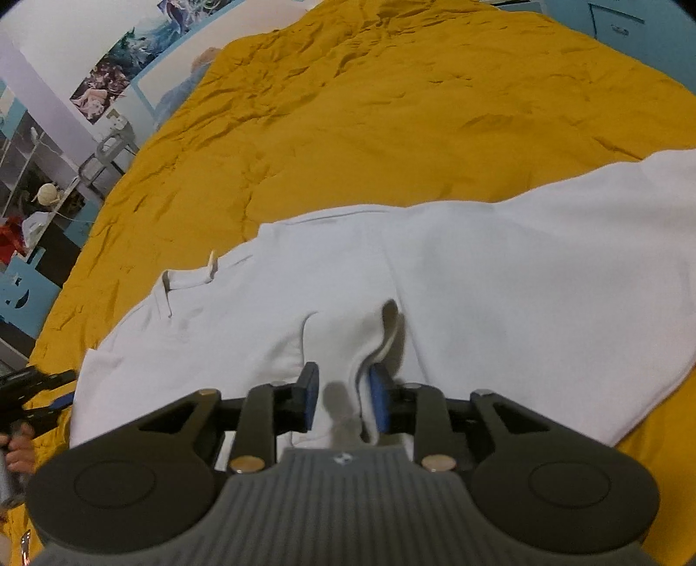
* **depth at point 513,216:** 18.6cm
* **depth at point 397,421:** 9.0cm
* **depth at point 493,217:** 19.0cm
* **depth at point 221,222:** 40.7cm
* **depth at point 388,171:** 28.3cm
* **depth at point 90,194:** 140.8cm
